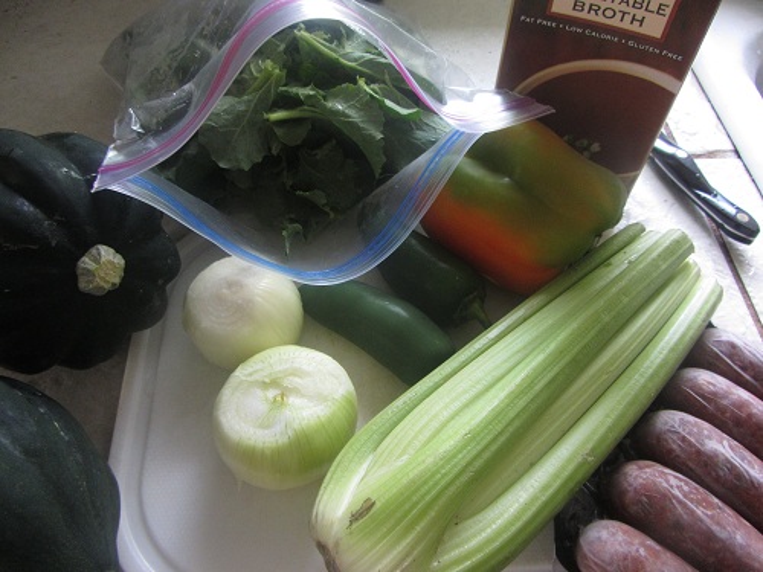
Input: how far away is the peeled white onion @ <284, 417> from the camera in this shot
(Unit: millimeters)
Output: 481 millimeters
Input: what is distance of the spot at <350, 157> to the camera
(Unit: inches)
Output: 22.1 inches
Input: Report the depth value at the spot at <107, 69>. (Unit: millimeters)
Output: 663 millimeters
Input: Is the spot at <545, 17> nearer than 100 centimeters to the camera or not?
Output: yes
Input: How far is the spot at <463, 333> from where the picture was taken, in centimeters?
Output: 56.1 centimeters
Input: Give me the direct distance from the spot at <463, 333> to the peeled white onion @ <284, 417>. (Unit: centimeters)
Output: 12.4 centimeters
